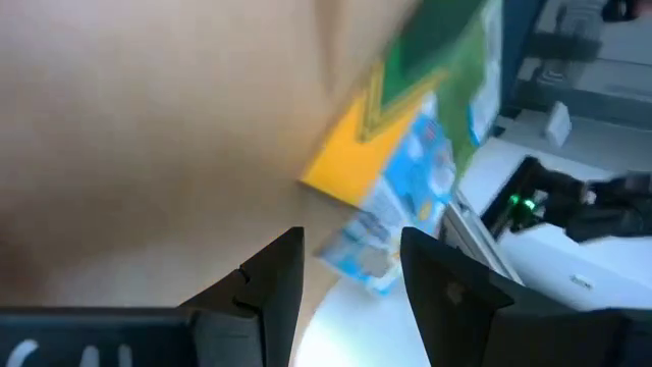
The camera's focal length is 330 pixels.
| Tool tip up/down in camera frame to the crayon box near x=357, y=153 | Up |
